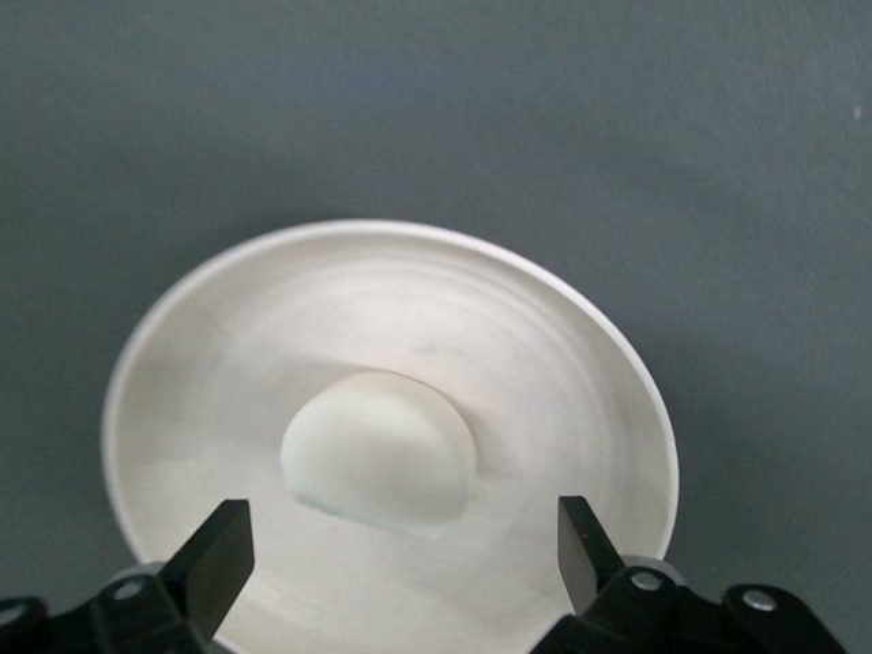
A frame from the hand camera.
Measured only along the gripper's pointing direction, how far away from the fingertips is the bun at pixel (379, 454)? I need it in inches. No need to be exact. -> 1
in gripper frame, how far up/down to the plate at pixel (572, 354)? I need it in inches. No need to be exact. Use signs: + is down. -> -2
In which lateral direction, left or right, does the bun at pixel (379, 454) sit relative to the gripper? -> left
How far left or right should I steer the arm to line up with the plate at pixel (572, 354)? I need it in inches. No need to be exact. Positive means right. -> 2
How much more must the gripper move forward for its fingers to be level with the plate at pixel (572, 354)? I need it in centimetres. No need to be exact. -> 2
